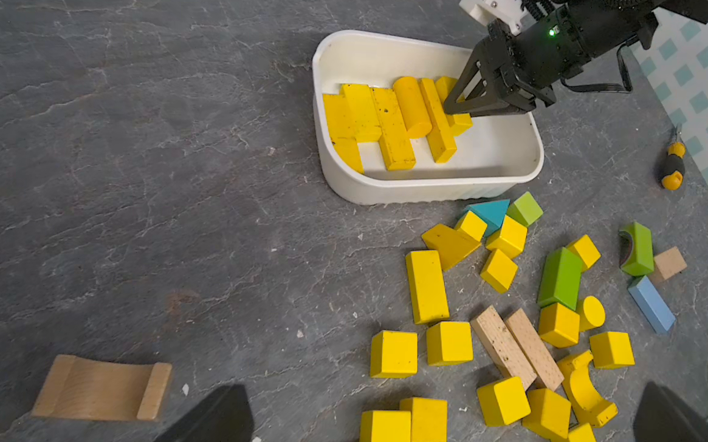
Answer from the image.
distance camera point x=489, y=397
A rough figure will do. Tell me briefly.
Looks like 0.35 meters.
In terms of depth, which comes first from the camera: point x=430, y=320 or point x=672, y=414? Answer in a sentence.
Point x=672, y=414 is closest.
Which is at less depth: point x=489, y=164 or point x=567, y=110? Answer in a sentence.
It's point x=489, y=164.
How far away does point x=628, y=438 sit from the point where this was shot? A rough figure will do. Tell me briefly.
Roughly 0.39 meters from the viewpoint.
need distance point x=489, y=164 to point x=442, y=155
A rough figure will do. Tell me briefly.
Roughly 0.08 meters.
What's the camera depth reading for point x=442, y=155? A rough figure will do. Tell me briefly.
Depth: 0.43 meters.
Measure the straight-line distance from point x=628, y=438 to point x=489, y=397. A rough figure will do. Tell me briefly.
About 0.18 meters.
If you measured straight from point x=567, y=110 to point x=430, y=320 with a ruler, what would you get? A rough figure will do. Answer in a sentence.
It's about 0.40 meters.
